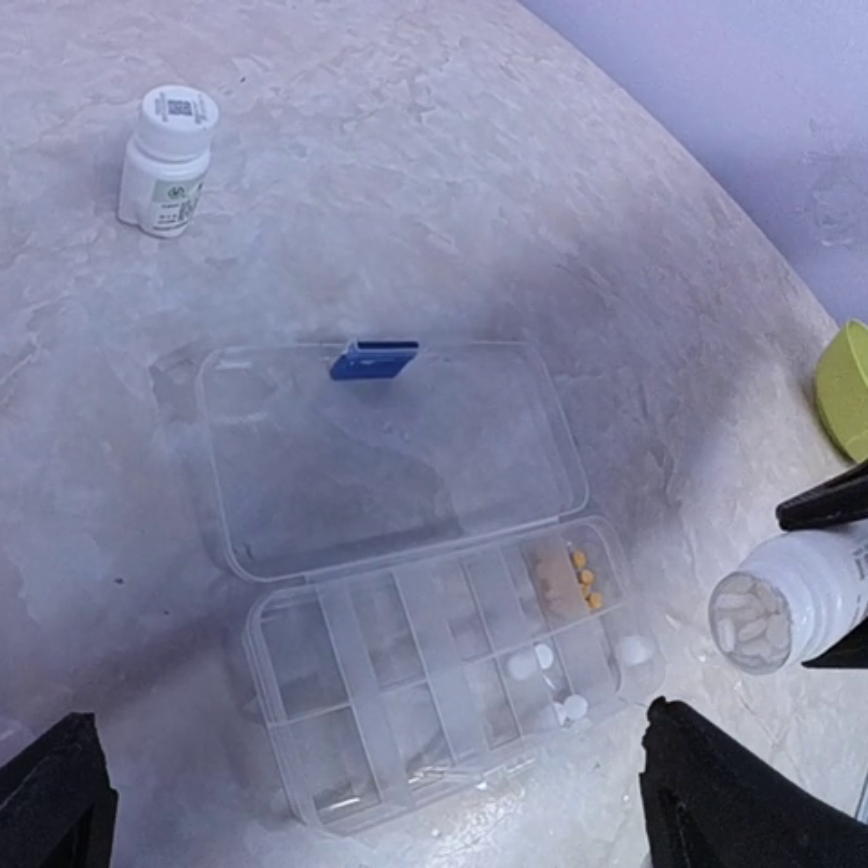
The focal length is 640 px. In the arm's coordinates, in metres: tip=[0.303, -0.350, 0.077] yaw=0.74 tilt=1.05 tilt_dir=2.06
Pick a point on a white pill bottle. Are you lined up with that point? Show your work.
White pill bottle: at (805, 586)
Spot straight below the gripper: (269, 762)
Gap right in the image ≈ 0.092 m
Gap up in the image ≈ 0.024 m
Image right, in the arm's axes = (cos(yaw), sin(yaw)) = (cos(0.74), sin(0.74)) = (0.738, 0.674)
Image up, in the arm's axes = (-sin(yaw), cos(yaw)) = (-0.674, 0.738)
Move = gap right * image right + gap up * image up = 0.092 * (0.738, 0.674) + 0.024 * (-0.674, 0.738) = (0.052, 0.080) m
New position = tip + move = (0.303, -0.350) + (0.052, 0.080) = (0.355, -0.270) m
Distance to move = sqrt(0.052^2 + 0.080^2) = 0.095 m
Lined up (within 0.02 m)? 0.095 >= 0.02, so no
